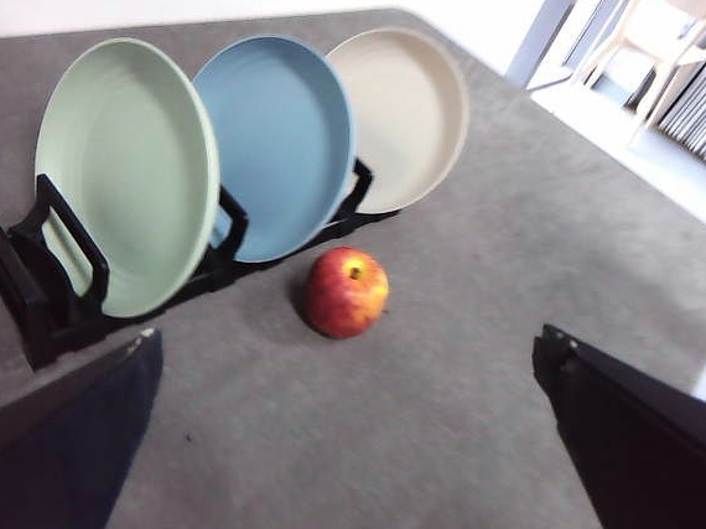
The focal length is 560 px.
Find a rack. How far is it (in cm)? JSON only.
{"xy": [60, 321], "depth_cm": 41.7}
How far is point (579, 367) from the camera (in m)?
0.113
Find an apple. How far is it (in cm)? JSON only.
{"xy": [346, 290], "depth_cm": 46.3}
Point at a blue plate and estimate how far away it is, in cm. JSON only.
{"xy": [271, 94], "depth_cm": 51.2}
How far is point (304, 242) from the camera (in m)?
0.461
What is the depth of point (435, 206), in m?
0.691
